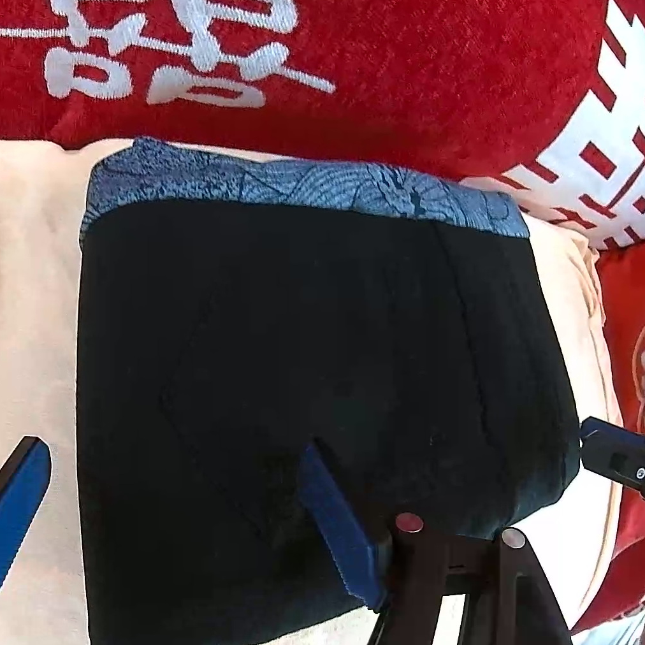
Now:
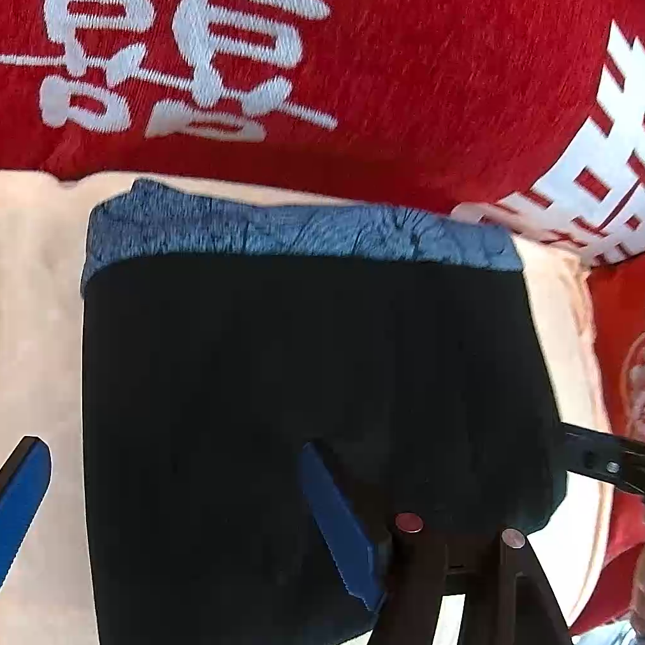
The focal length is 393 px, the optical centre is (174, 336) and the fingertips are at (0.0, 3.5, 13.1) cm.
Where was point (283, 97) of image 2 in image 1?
[281, 62]
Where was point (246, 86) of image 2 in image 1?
[244, 51]
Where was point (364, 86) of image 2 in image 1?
[359, 51]
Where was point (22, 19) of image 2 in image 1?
out of view
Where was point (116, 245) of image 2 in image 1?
[113, 194]
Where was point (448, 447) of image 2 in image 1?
[452, 408]
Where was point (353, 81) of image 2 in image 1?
[348, 47]
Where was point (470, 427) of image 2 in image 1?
[475, 389]
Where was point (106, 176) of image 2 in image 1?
[108, 142]
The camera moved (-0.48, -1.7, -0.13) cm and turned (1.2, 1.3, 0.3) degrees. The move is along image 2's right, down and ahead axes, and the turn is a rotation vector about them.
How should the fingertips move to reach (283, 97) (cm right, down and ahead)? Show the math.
Same point in image 1: (281, 62)
Lens distortion: too large to triangulate
Depth ≈ 16.3 cm
Right of the camera ≈ 5.4 cm
Down from the camera ≈ -11.8 cm
Offset = (right, down, depth) - fingertips = (5.4, -11.8, 16.3) - (0.0, 3.5, 13.1) = (5.4, -15.3, 3.2) cm
Between the fingers? no
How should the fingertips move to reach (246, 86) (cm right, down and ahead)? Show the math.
Same point in image 1: (244, 51)
Lens distortion: too large to triangulate
Depth ≈ 15.9 cm
Right of the camera ≈ 3.5 cm
Down from the camera ≈ -12.0 cm
Offset = (right, down, depth) - fingertips = (3.5, -12.0, 15.9) - (0.0, 3.5, 13.1) = (3.5, -15.5, 2.8) cm
Between the fingers? no
